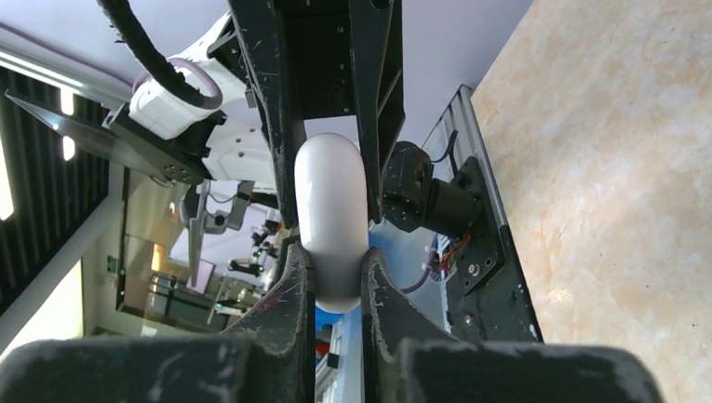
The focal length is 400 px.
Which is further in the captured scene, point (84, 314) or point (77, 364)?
point (84, 314)

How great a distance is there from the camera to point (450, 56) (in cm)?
68.5

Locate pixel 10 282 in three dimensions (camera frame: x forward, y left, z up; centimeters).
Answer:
(340.7, 295.7, -69.2)

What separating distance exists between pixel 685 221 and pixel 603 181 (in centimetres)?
8.1

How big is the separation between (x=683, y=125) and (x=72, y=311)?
5139 millimetres

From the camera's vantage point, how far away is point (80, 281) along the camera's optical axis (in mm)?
4121

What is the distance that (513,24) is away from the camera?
644 mm

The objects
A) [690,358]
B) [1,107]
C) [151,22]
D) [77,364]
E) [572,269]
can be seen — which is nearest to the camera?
[77,364]

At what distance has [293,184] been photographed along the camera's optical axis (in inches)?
5.68

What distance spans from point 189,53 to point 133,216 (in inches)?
168.85

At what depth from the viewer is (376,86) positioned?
14.4 centimetres

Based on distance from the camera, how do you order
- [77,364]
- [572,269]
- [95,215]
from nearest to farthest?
[77,364] < [572,269] < [95,215]

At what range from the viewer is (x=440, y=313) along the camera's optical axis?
0.495 metres

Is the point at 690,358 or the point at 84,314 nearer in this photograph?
the point at 690,358

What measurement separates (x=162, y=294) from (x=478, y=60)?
4424mm

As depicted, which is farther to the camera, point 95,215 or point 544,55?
point 95,215

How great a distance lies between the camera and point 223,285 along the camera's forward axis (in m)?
3.534

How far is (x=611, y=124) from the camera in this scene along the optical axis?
0.337 meters

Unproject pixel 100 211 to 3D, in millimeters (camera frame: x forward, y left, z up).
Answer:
(4021, 2579, -102)

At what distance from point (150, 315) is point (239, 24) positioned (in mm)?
4929

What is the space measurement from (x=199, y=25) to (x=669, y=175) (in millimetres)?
700

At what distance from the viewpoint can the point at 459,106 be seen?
69.0 centimetres

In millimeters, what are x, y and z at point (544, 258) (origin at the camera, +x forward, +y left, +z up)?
(360, -169, -51)
